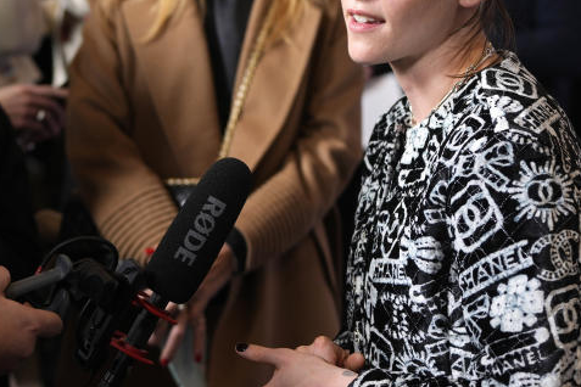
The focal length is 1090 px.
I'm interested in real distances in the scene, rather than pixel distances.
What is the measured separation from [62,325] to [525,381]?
0.52m

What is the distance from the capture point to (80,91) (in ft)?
7.23

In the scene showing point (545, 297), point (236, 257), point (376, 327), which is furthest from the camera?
point (236, 257)

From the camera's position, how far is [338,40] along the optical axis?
7.32 ft

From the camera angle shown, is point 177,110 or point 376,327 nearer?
point 376,327

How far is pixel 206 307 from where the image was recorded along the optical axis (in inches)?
86.1

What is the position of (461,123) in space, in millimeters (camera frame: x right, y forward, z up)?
(194, 1242, 80)

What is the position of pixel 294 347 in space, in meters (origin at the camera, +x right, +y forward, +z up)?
(0.01, 2.22, -0.31)

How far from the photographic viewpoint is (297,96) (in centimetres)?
217

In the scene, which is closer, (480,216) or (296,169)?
(480,216)

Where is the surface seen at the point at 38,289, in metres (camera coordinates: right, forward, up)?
(-0.27, 1.18, -0.10)

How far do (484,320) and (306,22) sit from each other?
3.67 feet

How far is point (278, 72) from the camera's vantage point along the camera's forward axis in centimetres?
216

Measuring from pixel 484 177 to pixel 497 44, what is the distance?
0.25 meters

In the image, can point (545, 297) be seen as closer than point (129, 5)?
Yes

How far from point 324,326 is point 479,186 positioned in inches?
43.3

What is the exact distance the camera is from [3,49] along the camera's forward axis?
9.35 feet

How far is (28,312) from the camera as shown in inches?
48.0

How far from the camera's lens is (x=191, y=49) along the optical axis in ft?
7.08

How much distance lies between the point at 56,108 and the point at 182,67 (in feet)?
1.55

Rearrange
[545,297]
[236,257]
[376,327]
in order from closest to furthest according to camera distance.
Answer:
[545,297] < [376,327] < [236,257]

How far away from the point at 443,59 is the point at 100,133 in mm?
999

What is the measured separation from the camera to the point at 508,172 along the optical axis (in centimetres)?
117
